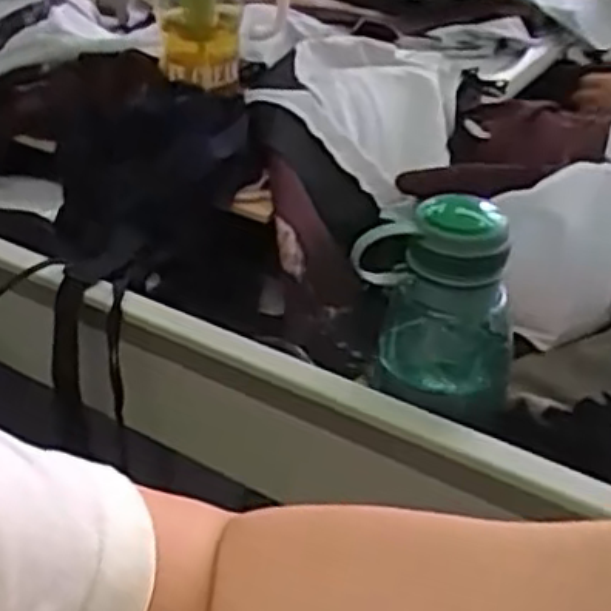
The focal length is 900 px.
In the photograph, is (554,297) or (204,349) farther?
(554,297)

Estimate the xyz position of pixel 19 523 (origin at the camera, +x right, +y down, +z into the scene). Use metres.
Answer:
(-0.087, 0.066, 0.271)

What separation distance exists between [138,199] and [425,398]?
1.263 ft

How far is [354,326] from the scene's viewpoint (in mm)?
888

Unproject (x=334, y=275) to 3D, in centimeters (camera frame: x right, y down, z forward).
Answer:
(2.7, -2.9, 87.6)

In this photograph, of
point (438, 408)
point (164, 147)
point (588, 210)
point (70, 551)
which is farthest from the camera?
point (164, 147)

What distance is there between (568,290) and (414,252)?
27.3cm

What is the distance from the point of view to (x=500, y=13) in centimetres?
119.7

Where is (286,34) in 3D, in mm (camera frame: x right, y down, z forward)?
(-24, -333, 1092)

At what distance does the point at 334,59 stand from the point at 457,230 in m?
0.542

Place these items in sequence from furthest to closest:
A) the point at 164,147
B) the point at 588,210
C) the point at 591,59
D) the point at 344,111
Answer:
the point at 591,59
the point at 344,111
the point at 164,147
the point at 588,210

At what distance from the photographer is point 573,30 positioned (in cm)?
131.6

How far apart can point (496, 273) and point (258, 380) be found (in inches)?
7.56

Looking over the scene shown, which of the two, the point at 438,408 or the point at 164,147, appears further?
the point at 164,147

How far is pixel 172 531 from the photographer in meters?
0.338

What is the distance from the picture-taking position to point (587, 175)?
738mm

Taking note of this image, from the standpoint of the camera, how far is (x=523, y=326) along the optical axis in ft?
2.604

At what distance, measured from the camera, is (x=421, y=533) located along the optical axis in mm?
273

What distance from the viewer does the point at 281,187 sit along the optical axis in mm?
852

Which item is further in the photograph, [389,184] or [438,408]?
[389,184]

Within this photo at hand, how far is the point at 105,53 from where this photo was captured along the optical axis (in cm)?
95.9

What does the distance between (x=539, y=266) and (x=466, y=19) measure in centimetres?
54.2

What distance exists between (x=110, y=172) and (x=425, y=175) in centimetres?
31.0
